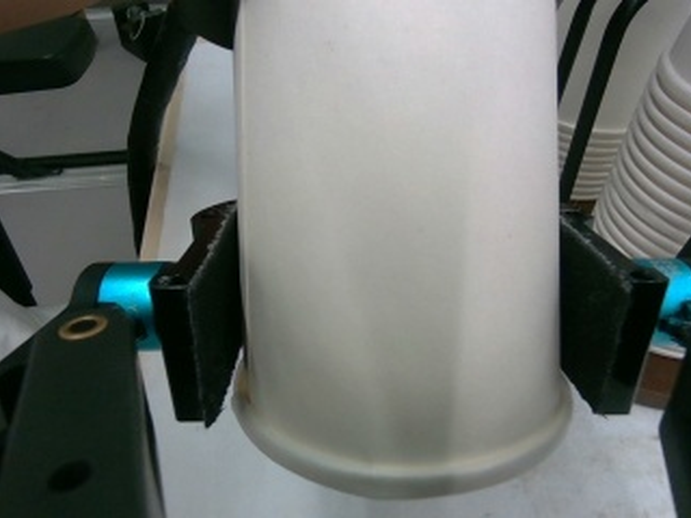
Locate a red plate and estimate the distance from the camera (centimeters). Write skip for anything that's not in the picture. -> skip
